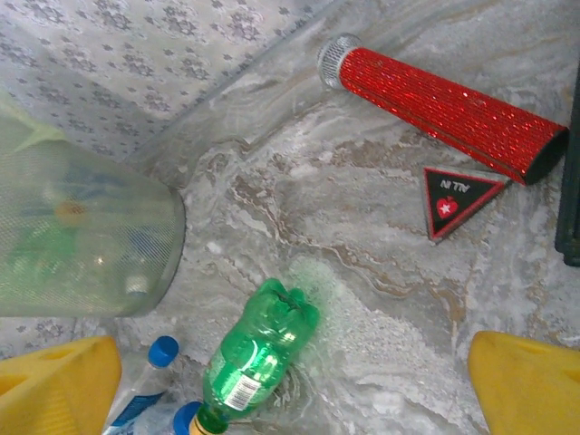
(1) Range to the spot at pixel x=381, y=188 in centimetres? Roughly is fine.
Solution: roughly 31 centimetres
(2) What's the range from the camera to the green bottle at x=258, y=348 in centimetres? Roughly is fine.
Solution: roughly 28 centimetres
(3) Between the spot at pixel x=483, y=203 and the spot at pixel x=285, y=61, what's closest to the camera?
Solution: the spot at pixel x=483, y=203
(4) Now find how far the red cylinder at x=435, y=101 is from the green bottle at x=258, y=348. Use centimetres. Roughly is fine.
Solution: roughly 23 centimetres
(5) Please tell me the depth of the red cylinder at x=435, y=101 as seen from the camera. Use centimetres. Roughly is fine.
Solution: roughly 25 centimetres
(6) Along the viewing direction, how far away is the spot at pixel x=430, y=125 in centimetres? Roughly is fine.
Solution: roughly 26 centimetres
